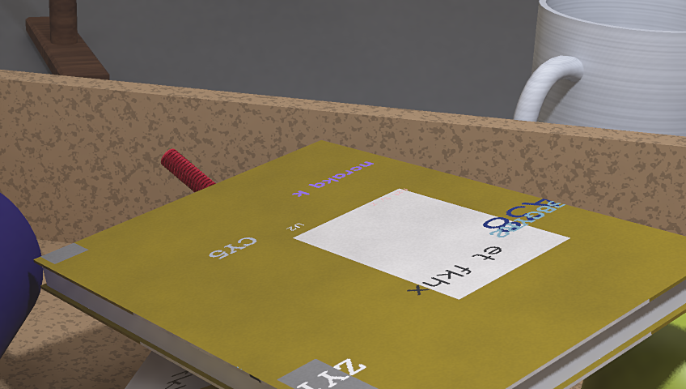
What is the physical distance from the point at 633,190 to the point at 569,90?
6.3 centimetres

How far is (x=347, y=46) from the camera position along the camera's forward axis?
918 millimetres

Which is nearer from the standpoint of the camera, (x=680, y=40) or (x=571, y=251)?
(x=571, y=251)

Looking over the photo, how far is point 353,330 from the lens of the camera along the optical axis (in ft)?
1.054

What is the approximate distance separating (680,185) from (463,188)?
0.129m

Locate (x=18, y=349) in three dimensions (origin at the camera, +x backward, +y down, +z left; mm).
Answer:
(-454, 57, 119)

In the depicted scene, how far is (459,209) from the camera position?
1.260 feet

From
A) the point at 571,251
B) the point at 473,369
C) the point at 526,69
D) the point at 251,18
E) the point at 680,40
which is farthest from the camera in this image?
the point at 251,18

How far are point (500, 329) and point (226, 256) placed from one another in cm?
10.2

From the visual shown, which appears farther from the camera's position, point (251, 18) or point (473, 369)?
point (251, 18)

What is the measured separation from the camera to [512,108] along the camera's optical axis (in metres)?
0.787

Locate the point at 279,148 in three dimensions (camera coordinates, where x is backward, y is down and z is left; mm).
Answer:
(-514, -19, 26)

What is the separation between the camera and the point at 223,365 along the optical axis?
12.65 inches

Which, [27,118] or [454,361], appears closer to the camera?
[454,361]

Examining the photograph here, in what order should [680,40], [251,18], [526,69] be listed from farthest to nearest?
[251,18] > [526,69] > [680,40]

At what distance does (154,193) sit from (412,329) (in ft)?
0.782

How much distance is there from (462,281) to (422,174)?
8.4cm

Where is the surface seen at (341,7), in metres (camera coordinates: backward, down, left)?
(-1.044, -0.157, 0.001)

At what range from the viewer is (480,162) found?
0.500 meters

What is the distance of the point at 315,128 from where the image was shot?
50.8 cm

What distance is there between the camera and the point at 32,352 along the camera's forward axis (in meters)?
0.453

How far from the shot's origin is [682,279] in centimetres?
32.1

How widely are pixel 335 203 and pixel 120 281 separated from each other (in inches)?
2.97
